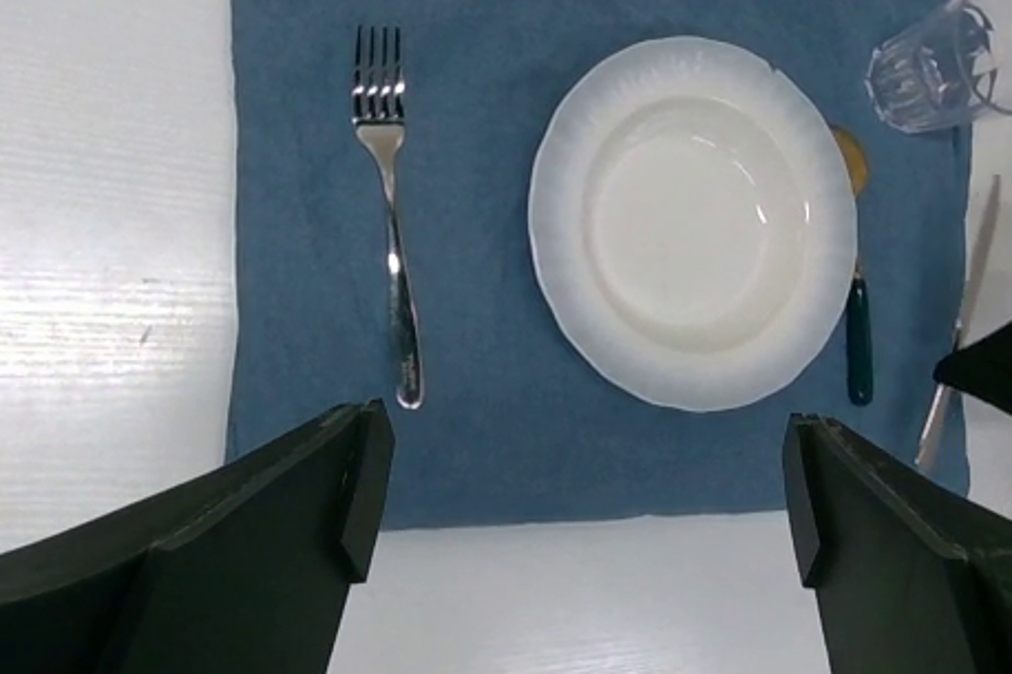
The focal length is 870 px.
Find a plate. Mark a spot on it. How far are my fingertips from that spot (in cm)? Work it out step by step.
Where the fingertips would meet: pixel (581, 430), depth ≈ 14.9 cm
Plate: pixel (692, 213), depth ≈ 51.4 cm
Ahead = object depth − fingertip depth = 51.4 − 14.9 = 36.5 cm
Right of the fingertips ≈ 5.1 cm
Down from the fingertips ≈ -8.7 cm
Total distance = √(ahead² + right² + down²) = √(36.5² + 5.1² + (-8.7)²) = 37.9 cm
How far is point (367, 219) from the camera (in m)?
0.440
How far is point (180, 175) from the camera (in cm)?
41.0
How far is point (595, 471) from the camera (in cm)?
49.0
